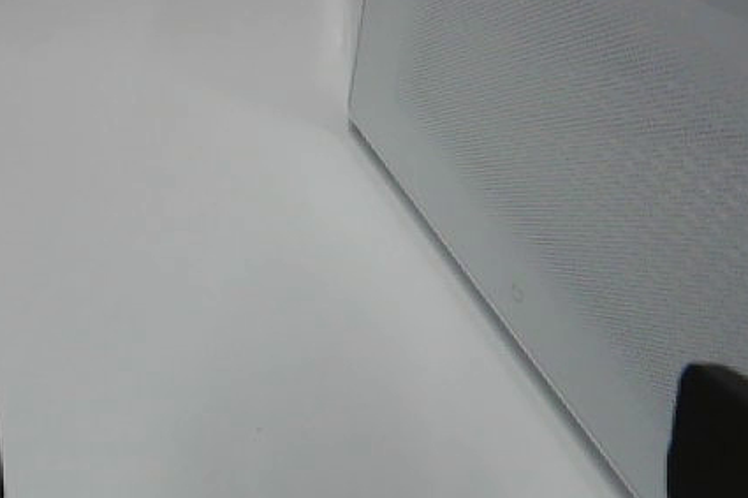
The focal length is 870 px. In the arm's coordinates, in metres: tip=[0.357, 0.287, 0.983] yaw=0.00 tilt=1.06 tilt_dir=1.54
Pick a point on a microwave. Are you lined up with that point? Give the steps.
Microwave: at (625, 175)
Where the gripper would land if lowered vertically: below the picture
Gap right in the picture ~ 0.115 m
Gap up in the picture ~ 0.163 m
Picture right, in the arm's axes = (cos(yaw), sin(yaw)) = (cos(0.00), sin(0.00)) = (1.000, 0.000)
Picture up, in the arm's axes = (-sin(yaw), cos(yaw)) = (0.000, 1.000)
Move = gap right * picture right + gap up * picture up = 0.115 * (1.000, 0.000) + 0.163 * (0.000, 1.000) = (0.115, 0.163) m
Goal = tip + move = (0.357, 0.287) + (0.115, 0.163) = (0.472, 0.450) m
Distance to move = sqrt(0.115**2 + 0.163**2) = 0.199 m
Lined up (within 0.02 m)? 0.199 >= 0.02, so no
